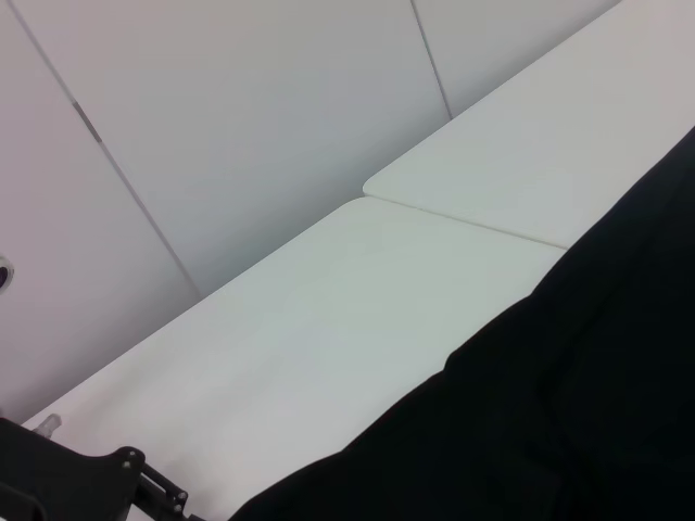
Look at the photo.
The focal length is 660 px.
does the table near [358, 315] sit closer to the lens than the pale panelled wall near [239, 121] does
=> yes
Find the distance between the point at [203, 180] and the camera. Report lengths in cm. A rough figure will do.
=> 72
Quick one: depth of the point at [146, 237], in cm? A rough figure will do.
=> 71
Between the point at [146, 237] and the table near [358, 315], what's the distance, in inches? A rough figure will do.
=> 11
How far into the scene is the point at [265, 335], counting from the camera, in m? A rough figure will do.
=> 0.58
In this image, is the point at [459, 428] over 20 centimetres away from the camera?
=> yes
